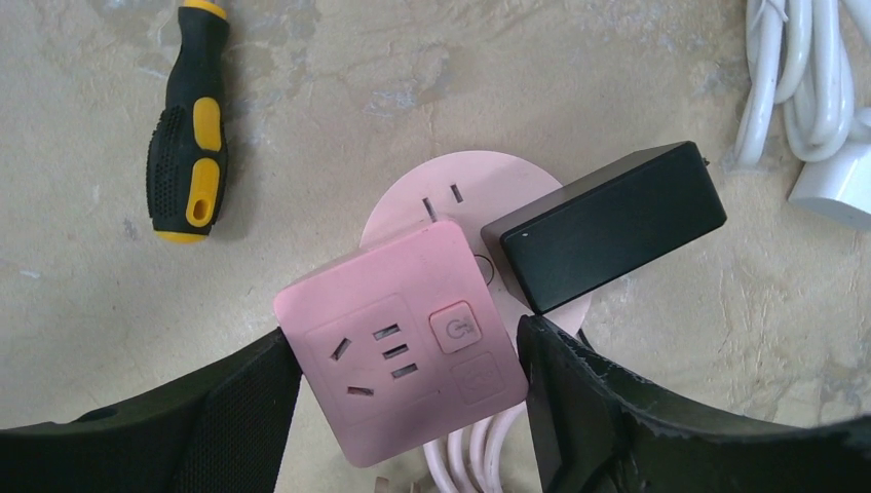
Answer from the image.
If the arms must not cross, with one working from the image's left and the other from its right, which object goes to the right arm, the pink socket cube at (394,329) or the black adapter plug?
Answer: the black adapter plug
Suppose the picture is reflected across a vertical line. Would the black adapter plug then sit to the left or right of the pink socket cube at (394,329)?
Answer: left
